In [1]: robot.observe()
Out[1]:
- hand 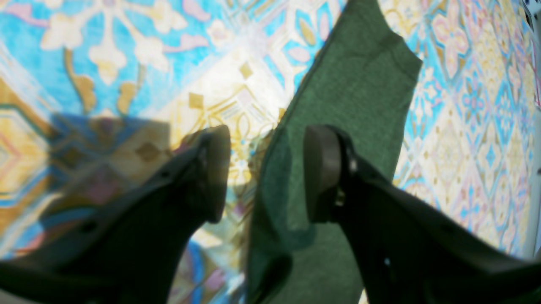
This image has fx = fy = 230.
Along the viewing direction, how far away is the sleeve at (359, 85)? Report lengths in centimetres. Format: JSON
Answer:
{"value_cm": 17.6}
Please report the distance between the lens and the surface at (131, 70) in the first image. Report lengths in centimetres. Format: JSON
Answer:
{"value_cm": 10.0}
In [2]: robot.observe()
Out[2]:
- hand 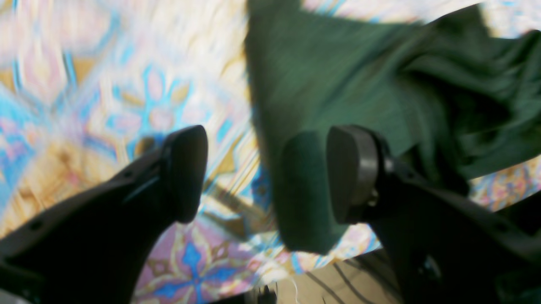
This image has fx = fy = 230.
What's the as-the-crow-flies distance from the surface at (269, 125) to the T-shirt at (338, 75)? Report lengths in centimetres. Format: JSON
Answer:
{"value_cm": 6.9}
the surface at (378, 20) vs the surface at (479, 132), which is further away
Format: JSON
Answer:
{"value": "surface at (479, 132)"}
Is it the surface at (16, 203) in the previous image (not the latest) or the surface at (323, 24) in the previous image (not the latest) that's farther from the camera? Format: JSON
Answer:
{"value": "surface at (323, 24) in the previous image (not the latest)"}
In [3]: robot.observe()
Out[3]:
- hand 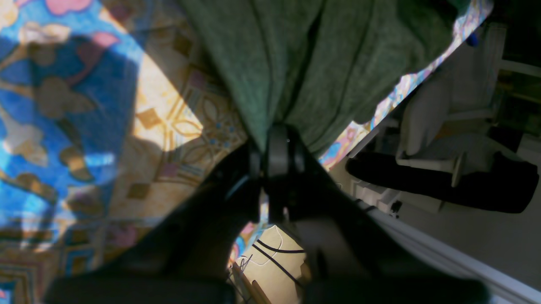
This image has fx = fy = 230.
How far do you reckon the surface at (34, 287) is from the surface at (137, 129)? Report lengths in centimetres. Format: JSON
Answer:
{"value_cm": 7.4}
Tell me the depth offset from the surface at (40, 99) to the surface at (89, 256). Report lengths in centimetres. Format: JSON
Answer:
{"value_cm": 2.5}
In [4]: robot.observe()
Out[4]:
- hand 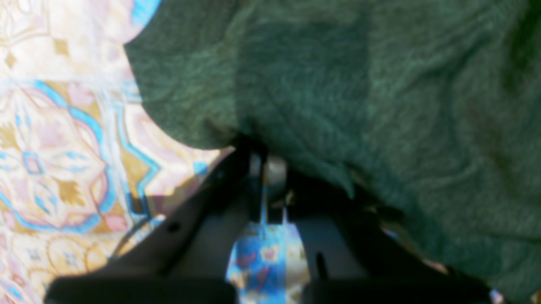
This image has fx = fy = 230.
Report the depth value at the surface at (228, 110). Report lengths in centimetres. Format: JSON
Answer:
{"value_cm": 10.3}
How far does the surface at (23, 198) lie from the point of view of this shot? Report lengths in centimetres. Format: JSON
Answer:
{"value_cm": 12.6}
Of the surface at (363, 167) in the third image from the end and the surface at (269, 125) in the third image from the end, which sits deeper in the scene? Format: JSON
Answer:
{"value": "surface at (269, 125) in the third image from the end"}
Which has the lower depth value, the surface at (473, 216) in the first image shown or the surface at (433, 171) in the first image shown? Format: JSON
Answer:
{"value": "surface at (433, 171) in the first image shown"}
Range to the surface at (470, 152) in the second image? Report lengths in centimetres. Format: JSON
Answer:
{"value_cm": 22.6}
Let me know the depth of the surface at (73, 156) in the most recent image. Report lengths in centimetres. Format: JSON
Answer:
{"value_cm": 11.9}
